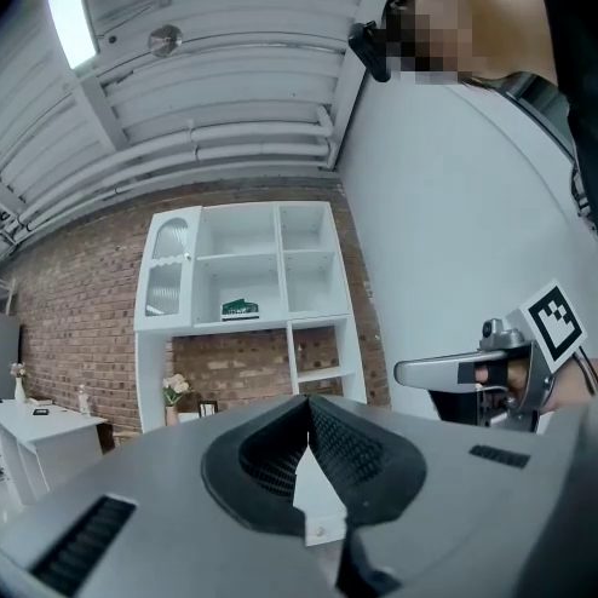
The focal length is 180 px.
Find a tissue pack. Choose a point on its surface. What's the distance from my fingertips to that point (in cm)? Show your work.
Where the fingertips would meet: pixel (319, 391), depth ≈ 11.0 cm
Tissue pack: pixel (239, 311), depth ≈ 75.0 cm
Forward = object depth − fingertip depth = 75.0 − 11.0 = 64.0 cm
Right of the fingertips ≈ -29.7 cm
Down from the fingertips ≈ -3.4 cm
Total distance = √(forward² + right² + down²) = √(64.0² + (-29.7)² + (-3.4)²) = 70.6 cm
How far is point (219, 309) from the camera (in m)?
0.957
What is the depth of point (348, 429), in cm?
7.2
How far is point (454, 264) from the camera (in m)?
0.577
